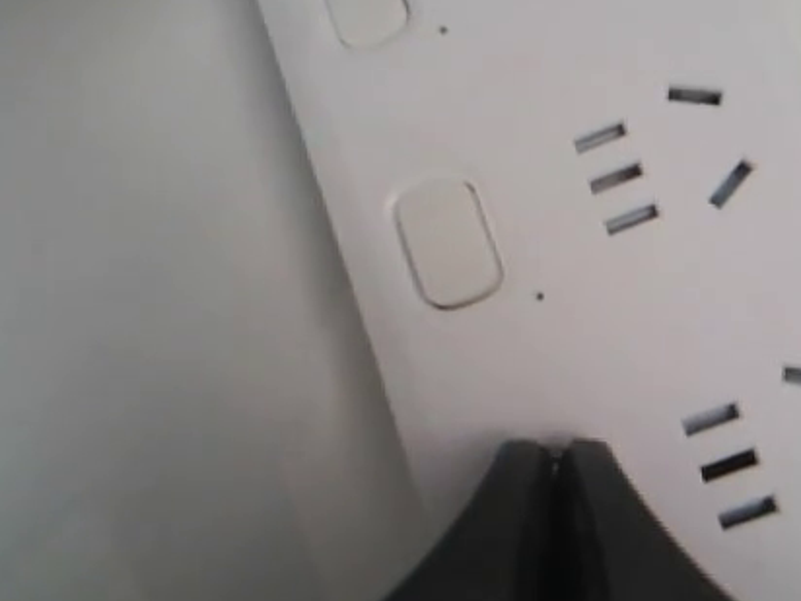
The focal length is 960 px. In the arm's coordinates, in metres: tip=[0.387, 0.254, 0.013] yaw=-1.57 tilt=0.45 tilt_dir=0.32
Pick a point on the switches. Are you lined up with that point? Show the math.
Switches: at (450, 242)
Going straight down, the gripper lands at: (575, 525)
Error right in the image ≈ -0.017 m
Error up in the image ≈ 0.042 m
Image right, in the arm's axes = (cos(yaw), sin(yaw)) = (cos(-1.57), sin(-1.57)) = (0.001, -1.000)
Image up, in the arm's axes = (-sin(yaw), cos(yaw)) = (1.000, 0.001)
Move = error right * image right + error up * image up = -0.017 * (0.001, -1.000) + 0.042 * (1.000, 0.001) = (0.042, 0.017) m
Goal = tip + move = (0.387, 0.254) + (0.042, 0.017) = (0.429, 0.271) m
Distance to move = sqrt(0.042^2 + 0.017^2) = 0.045 m
Lined up (within 0.02 m)? 0.045 >= 0.02, so no
